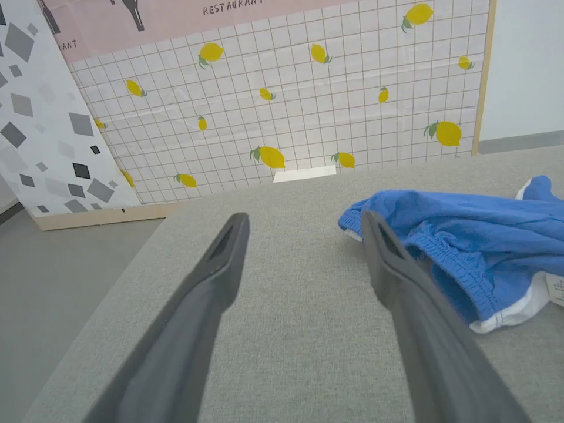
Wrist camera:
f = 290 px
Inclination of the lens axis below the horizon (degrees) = 36
